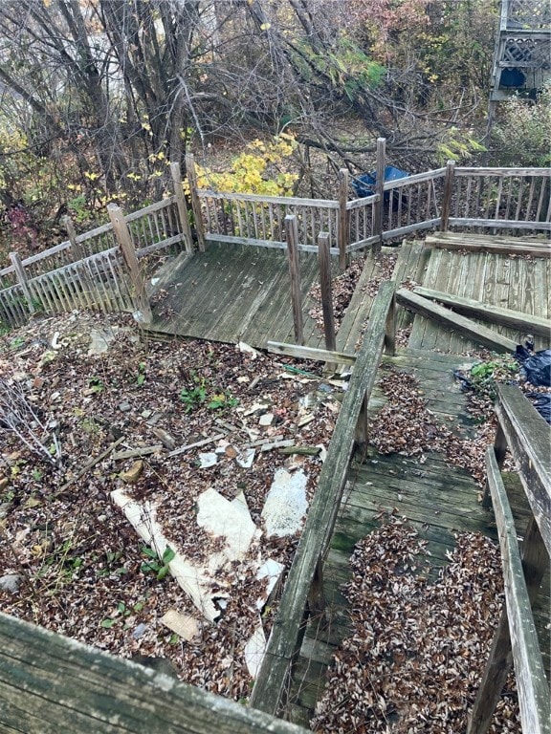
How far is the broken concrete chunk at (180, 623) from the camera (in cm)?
400.0
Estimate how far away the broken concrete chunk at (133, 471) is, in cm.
521.1
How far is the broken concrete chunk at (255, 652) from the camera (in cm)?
367.0
